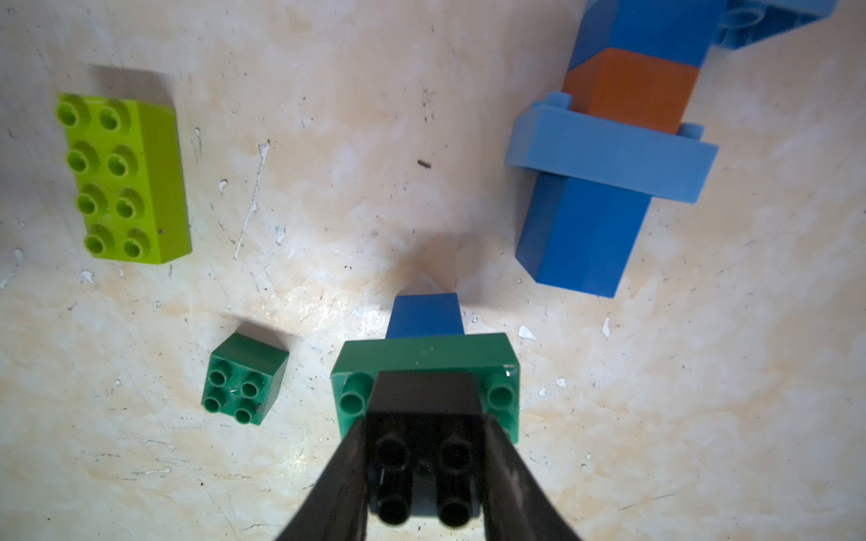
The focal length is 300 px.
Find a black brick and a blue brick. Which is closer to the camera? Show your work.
Black brick: at (424, 397), depth ≈ 8.5 cm
Blue brick: at (426, 315), depth ≈ 13.7 cm
Comparison: 8.5 < 13.7
Closer to the camera: black brick
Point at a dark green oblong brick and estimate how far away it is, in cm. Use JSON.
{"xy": [424, 358], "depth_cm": 10.3}
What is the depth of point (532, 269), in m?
0.124
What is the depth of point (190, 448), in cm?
18.9
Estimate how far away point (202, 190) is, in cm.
14.6
